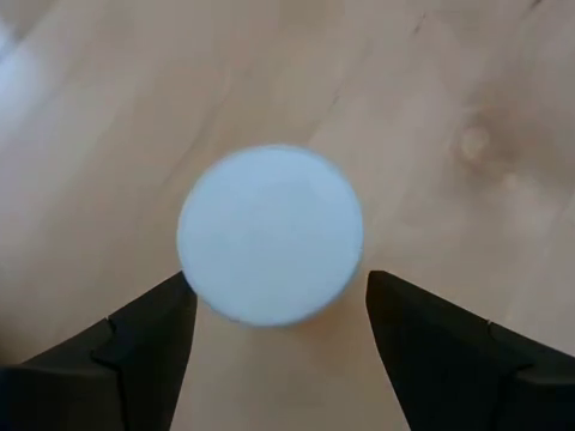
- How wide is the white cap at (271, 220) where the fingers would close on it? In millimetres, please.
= 42
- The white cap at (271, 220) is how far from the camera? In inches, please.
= 3.5
